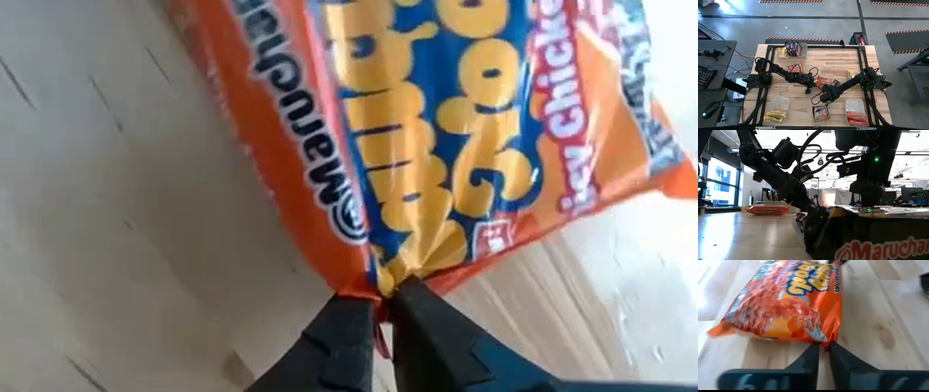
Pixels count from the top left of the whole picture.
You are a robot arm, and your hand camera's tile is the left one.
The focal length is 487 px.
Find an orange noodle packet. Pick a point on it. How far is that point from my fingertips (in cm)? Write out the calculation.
Where the fingertips would meet: at (381, 295), depth: about 10.9 cm
Orange noodle packet: at (448, 137), depth: about 10.0 cm
Ahead = object depth - fingertip depth = 10.0 - 10.9 = -0.9 cm
Right of the fingertips: about 1.3 cm
Down from the fingertips: about -3.4 cm
Total distance = sqrt(ahead^2 + right^2 + down^2) = sqrt((-0.9)^2 + 1.3^2 + (-3.4)^2) = 3.7 cm
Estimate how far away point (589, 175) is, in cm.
10.8
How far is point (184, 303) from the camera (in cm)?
11.3
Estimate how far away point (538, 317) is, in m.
0.15
